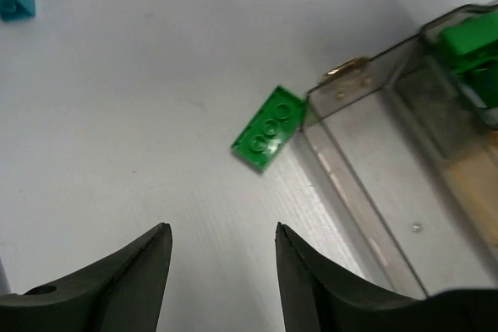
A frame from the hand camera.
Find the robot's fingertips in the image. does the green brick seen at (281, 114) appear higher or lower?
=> higher
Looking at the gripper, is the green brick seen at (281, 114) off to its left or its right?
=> right
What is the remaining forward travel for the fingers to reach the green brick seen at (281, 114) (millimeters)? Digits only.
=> 136
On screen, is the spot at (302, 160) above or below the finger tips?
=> above
